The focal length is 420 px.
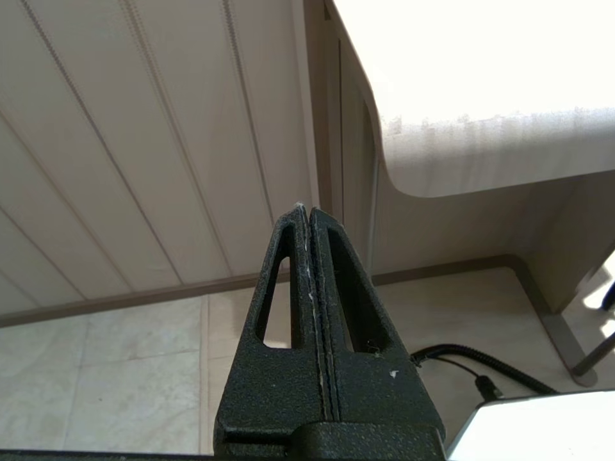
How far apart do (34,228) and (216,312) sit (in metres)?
0.535

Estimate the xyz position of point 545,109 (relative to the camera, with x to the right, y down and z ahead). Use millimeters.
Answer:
(160, -82, 295)

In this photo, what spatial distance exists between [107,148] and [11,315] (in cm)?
82.1

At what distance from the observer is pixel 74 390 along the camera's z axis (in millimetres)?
1109

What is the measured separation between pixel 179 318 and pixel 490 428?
87.7 centimetres

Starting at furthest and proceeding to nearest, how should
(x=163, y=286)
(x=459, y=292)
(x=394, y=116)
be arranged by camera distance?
1. (x=163, y=286)
2. (x=459, y=292)
3. (x=394, y=116)

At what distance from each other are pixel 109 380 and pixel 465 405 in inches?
36.10

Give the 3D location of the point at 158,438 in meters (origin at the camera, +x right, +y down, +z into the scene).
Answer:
(-0.377, 0.530, 1.013)

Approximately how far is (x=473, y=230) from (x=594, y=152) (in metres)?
0.753

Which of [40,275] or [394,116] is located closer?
[394,116]

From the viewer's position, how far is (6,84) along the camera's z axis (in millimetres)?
634

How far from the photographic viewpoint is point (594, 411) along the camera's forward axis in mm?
600

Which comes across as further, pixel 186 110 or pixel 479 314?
pixel 479 314

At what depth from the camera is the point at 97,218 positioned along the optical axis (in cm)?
93.1

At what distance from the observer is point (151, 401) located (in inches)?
42.16

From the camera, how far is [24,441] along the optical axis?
1.035 m

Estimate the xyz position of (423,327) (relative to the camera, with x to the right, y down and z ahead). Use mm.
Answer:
(280, 237, 1032)

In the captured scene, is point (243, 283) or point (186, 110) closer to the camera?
point (186, 110)

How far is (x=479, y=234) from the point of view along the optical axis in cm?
104.9

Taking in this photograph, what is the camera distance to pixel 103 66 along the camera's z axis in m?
0.642

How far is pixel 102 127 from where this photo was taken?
731 millimetres

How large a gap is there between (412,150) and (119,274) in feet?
3.451

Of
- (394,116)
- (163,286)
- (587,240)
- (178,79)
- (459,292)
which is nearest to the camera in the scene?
(394,116)
